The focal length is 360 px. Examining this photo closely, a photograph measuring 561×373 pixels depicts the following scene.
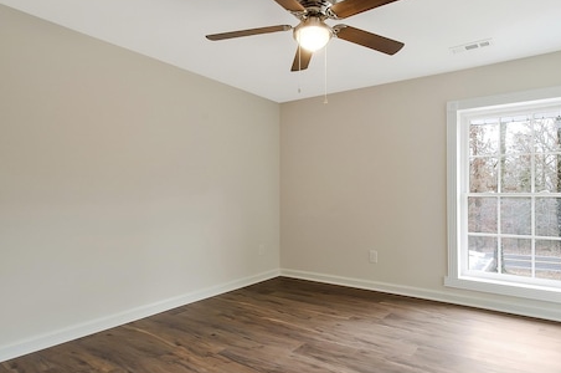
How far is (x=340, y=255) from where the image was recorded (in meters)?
4.29

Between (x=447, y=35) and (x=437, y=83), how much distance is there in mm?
935

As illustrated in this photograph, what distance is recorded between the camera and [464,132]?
3.58m

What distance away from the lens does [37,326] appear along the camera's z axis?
2.61 meters

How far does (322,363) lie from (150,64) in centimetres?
290

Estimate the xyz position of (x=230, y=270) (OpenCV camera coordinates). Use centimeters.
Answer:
(-57, 96, 412)

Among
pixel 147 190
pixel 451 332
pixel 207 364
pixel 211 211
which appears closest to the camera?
pixel 207 364

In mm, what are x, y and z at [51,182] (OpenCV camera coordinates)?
(-1667, -30, 2703)

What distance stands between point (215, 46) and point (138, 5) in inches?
29.0

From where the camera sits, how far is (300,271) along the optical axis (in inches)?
182

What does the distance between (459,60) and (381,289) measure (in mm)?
2483

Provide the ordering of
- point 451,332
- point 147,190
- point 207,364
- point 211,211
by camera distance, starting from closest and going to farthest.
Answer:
point 207,364, point 451,332, point 147,190, point 211,211

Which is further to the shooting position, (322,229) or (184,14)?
(322,229)

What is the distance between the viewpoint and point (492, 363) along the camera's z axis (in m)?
2.26

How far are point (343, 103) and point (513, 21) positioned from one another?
79.1 inches

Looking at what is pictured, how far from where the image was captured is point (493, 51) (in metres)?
3.03

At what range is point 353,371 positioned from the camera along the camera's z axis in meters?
2.22

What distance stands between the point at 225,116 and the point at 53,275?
2265 mm

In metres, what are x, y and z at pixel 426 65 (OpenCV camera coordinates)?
(1.40, -1.16, 3.38)

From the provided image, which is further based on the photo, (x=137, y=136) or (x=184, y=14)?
(x=137, y=136)

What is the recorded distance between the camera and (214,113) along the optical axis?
3973 millimetres

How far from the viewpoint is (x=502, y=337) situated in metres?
2.66
